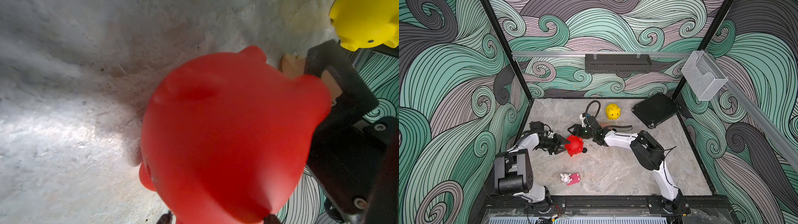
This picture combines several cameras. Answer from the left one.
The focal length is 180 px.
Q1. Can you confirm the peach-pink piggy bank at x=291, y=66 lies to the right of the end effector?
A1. yes

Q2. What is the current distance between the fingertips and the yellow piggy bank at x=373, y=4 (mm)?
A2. about 354 mm

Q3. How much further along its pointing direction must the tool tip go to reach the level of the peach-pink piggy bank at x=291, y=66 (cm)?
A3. about 19.2 cm

